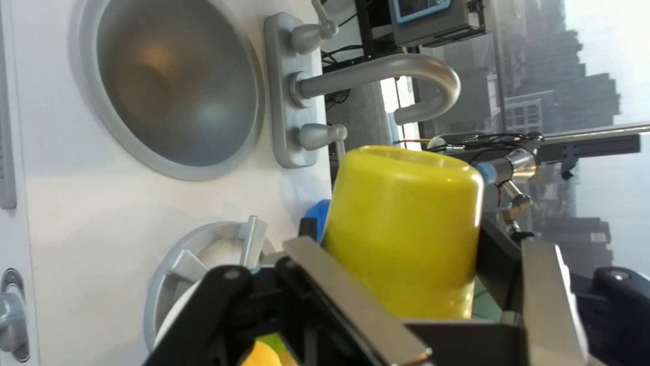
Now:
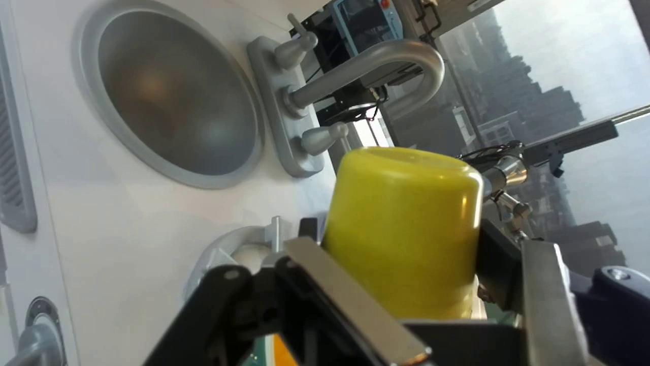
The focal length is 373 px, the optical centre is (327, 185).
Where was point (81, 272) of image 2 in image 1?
[50, 264]
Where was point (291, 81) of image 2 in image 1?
[303, 66]
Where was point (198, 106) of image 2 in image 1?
[199, 85]
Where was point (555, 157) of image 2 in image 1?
[569, 159]
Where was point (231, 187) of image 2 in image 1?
[216, 179]
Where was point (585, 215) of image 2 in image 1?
[586, 212]
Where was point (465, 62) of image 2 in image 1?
[515, 26]
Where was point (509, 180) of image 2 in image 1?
[516, 173]
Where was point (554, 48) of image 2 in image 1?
[615, 33]
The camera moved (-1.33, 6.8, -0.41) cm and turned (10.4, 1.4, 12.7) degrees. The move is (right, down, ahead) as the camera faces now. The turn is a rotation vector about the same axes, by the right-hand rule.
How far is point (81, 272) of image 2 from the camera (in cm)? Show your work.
Same point in image 1: (50, 264)
Lens distortion: small
Without the rotation = (50, 264) rotated by (-10.4, -1.4, -12.7) degrees = (49, 408)
Shift in y = 408 - 272 = 136 px
Pixels from centre = 408 - 185 = 223 px
Depth = (focal length * move down - pixels from centre * move ahead) / shift = (373 * 6.8 - 223 * (-0.41)) / 136 = (2536.4 - (-91.43)) / 136 = 2627.83 / 136 = 19.3 cm
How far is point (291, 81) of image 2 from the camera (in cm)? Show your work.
Same point in image 1: (303, 66)
Lens distortion: small
Without the rotation = (303, 66) rotated by (-10.4, -1.4, -12.7) degrees = (278, 145)
Shift in y = 145 - 81 = 64 px
Pixels from centre = 145 - 185 = -40 px
Depth = (focal length * move down - pixels from centre * move ahead) / shift = (373 * 6.8 - (-40) * (-0.41)) / 64 = (2536.4 - 16.4) / 64 = 2520 / 64 = 39.4 cm
